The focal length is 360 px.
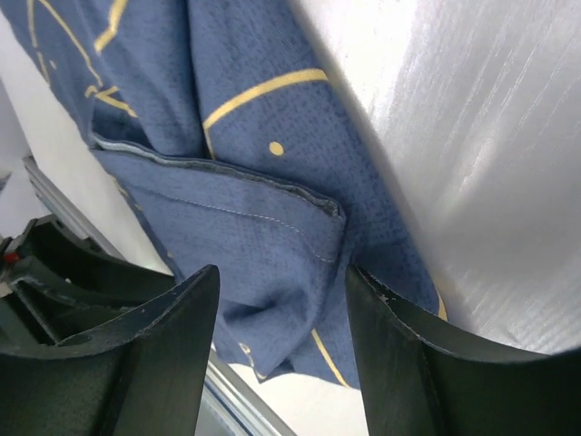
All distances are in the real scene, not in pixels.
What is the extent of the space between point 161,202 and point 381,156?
0.424 ft

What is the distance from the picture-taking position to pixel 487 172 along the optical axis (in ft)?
0.318

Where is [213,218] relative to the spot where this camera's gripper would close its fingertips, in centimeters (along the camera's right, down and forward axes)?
(-3.6, -2.2, 3.4)

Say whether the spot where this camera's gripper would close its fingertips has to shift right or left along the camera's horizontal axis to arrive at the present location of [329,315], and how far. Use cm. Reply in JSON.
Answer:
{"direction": "right", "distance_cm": 2.3}

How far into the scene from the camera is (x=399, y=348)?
81 millimetres

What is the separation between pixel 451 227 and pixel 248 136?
0.090 metres

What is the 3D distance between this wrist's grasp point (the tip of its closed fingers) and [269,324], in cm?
5.7

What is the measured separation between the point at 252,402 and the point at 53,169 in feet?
1.265

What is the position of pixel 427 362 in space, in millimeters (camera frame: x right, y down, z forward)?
(25, 26, 65)

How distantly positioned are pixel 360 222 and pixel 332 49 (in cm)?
6.1

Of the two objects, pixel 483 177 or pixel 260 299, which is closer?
pixel 483 177

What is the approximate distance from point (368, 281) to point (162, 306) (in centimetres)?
6.6

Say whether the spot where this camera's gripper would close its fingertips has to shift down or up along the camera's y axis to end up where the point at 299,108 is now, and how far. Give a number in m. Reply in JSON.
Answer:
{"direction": "up", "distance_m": 0.061}

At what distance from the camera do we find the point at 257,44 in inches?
5.12

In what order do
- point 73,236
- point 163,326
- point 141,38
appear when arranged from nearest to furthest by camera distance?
point 163,326, point 141,38, point 73,236

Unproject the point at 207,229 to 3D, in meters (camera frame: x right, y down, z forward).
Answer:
(-0.044, 0.004, 0.190)

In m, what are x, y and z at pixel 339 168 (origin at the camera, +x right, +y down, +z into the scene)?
(0.018, -0.019, 0.131)

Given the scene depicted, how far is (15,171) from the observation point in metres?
0.576

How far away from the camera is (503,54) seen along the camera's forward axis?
82mm

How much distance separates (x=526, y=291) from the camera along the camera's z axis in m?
0.105

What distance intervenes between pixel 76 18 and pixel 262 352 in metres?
0.232

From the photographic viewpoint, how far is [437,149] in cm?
10.3

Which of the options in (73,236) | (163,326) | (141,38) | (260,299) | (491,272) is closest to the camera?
(163,326)

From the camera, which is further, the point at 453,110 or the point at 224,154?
the point at 224,154

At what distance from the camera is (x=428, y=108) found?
100 mm

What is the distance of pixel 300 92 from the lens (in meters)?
0.127

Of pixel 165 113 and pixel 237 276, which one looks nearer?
pixel 165 113
